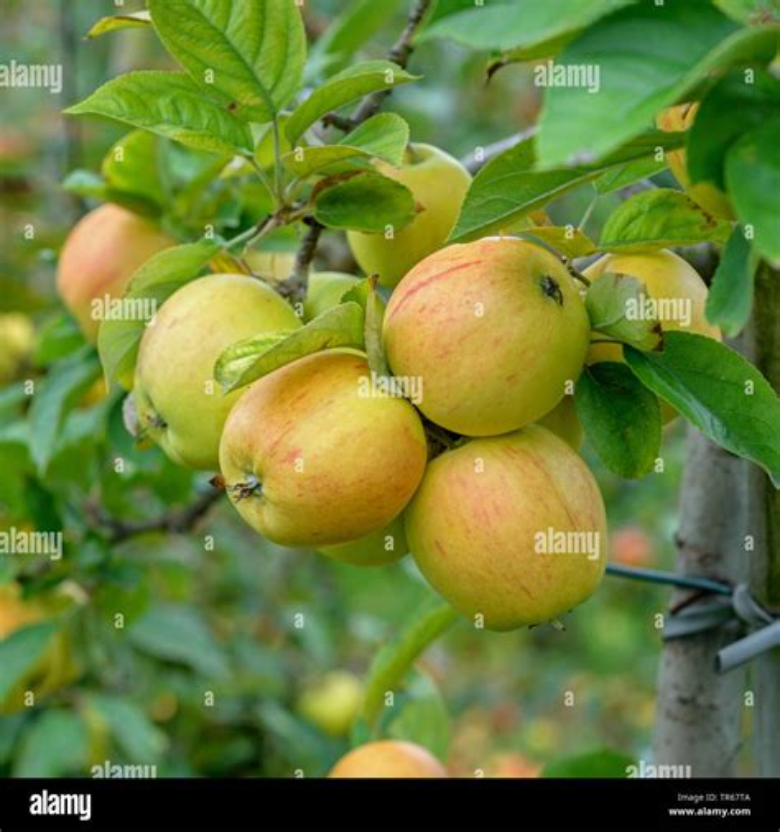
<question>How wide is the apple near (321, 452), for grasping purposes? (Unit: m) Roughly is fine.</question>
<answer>0.07</answer>
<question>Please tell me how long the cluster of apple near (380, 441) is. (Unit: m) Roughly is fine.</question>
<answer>0.22</answer>
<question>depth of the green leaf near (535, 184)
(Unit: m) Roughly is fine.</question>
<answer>0.69</answer>
